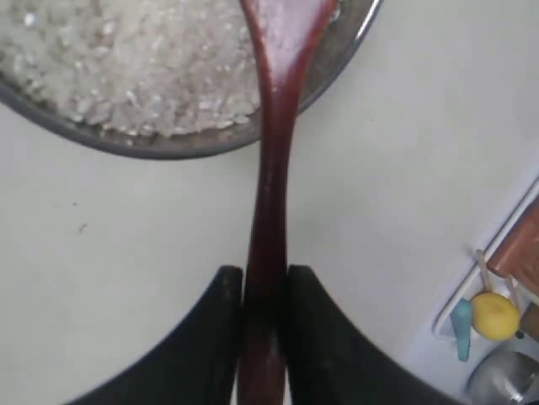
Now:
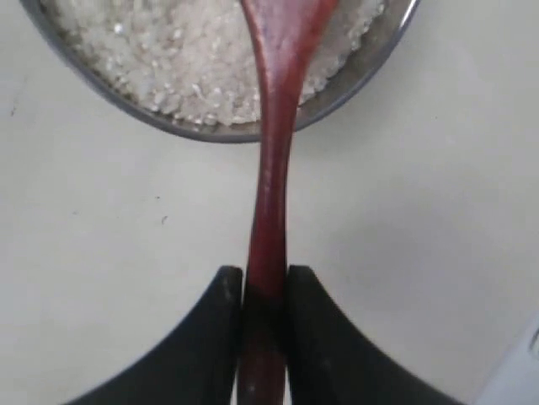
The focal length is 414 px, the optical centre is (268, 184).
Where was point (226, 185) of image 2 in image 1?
[156, 188]
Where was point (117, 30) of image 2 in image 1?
[28, 22]
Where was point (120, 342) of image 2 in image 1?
[29, 365]
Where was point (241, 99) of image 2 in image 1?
[184, 108]
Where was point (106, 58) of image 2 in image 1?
[14, 57]
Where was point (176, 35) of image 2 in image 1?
[106, 31]
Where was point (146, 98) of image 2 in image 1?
[67, 106]
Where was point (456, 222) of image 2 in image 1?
[381, 218]
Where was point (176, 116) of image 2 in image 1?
[105, 126]
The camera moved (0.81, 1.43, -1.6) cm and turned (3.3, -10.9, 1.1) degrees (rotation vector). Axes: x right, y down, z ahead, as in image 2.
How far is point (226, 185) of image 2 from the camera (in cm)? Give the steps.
Same point in image 1: (156, 188)
Lens distortion: small
With the camera's turn undone = (156, 188) rotated by (-3.3, 10.9, -1.1) degrees = (237, 213)
Shift in y = 213 - 185 = 28 px
Pixels from centre = 213 - 184 = 29 px
Depth = (focal length * move down - pixels from centre * move ahead) / shift = (414 * 1.43 - 29 * (-1.6)) / 28 = (592.02 - (-46.4)) / 28 = 638.42 / 28 = 22.8 cm
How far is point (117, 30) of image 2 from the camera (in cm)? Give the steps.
Same point in image 1: (28, 22)
Lens distortion: small
With the camera's turn undone = (28, 22) rotated by (-3.3, 10.9, -1.1) degrees = (125, 65)
Shift in y = 65 - 30 = 35 px
Pixels from centre = 65 - 184 = -119 px
Depth = (focal length * move down - pixels from centre * move ahead) / shift = (414 * 1.43 - (-119) * (-1.6)) / 35 = (592.02 - 190.4) / 35 = 401.62 / 35 = 11.5 cm
